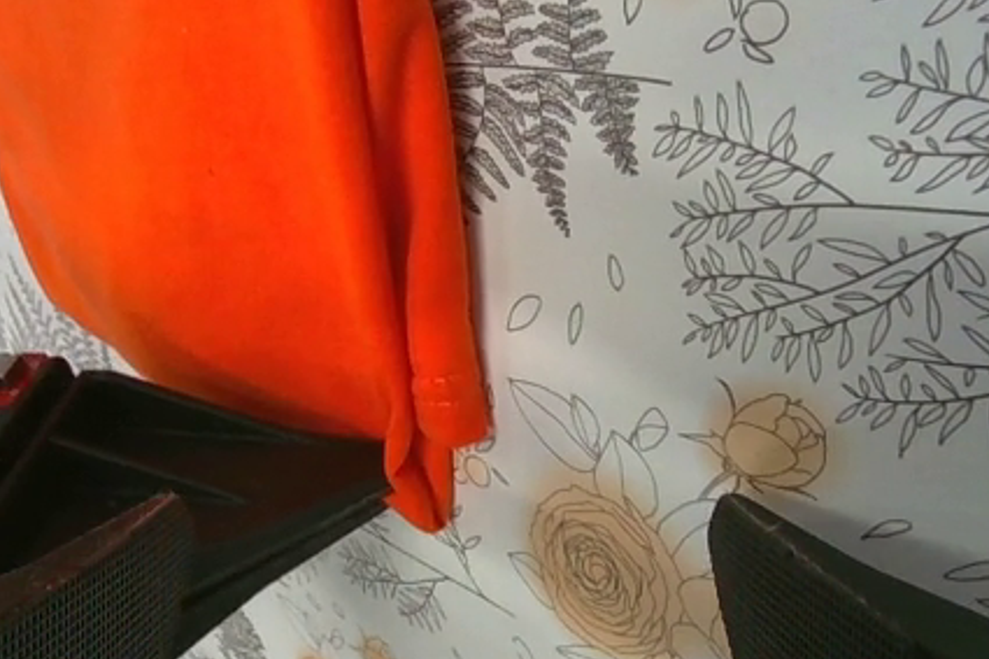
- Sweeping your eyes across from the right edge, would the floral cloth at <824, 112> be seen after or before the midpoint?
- before
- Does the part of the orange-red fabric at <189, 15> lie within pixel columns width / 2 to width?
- no
